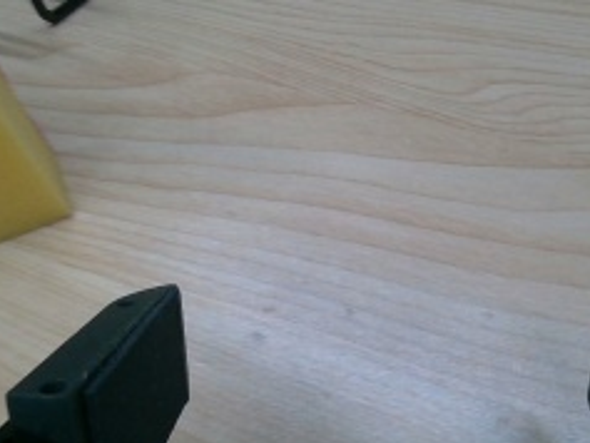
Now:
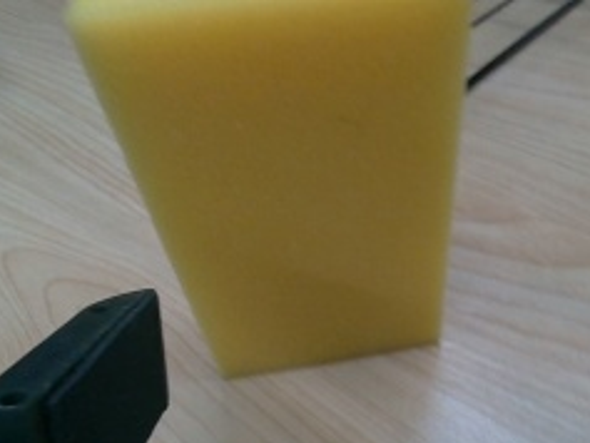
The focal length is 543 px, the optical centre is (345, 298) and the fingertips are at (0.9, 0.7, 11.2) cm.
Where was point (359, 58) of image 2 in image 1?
out of view
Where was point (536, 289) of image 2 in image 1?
[185, 143]
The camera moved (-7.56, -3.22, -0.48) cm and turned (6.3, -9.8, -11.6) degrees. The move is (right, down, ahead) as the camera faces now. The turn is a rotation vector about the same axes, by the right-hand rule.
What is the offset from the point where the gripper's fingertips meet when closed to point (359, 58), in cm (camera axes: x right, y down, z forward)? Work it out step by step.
Match in image 1: out of view, so can't triangulate
Depth by eye ≈ 9.7 cm
Right of the camera = (x - centre x) × depth / focal length = (359 - 345) × 9.7 / 543 = 0.3 cm
Down from the camera = (y - centre y) × depth / focal length = (58 - 298) × 9.7 / 543 = -4.3 cm
From the fingertips = (right, down, depth) - fingertips = (0.3, -4.3, 9.7) - (0.9, 0.7, 11.2) = (-0.6, -5.0, -1.5) cm
Between the fingers? no
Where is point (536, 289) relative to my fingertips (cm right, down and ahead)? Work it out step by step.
Match in image 1: (185, 143)
Lens distortion: small
Without the rotation = (185, 143) rotated by (-6.3, 9.8, 11.6) degrees = (311, 191)
Disparity in x = 311 - 536 = -225 px
Pixels from centre = 311 - 345 = -34 px
Depth = (focal length × move right - pixels from centre × move ahead) / disparity = (543 × (-7.56) - (-34) × (-0.48)) / (-225) = (-4105.08 - 16.32) / (-225) = -4121.4 / (-225) = 18.3 cm
Right of the camera = (x - centre x) × depth / focal length = (536 - 345) × 18.3 / 543 = 6.4 cm
Down from the camera = (y - centre y) × depth / focal length = (289 - 298) × 18.3 / 543 = -0.3 cm
From the fingertips = (right, down, depth) - fingertips = (6.4, -0.3, 18.3) - (0.9, 0.7, 11.2) = (5.5, -1.0, 7.1) cm
Between the fingers? no
